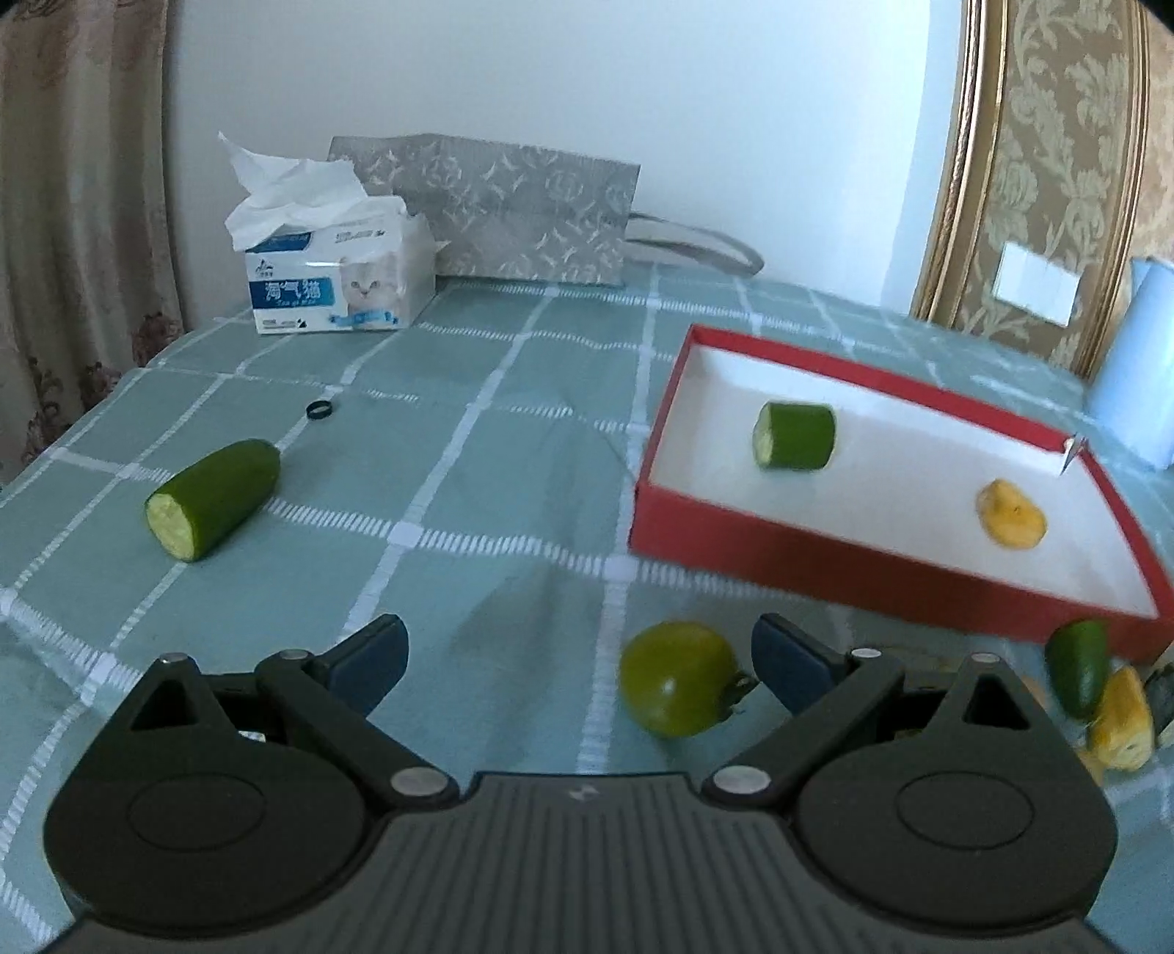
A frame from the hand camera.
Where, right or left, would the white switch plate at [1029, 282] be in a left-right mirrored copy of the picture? left
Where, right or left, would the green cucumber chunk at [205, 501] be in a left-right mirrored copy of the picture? right
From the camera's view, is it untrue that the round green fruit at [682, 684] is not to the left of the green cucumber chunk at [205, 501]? no
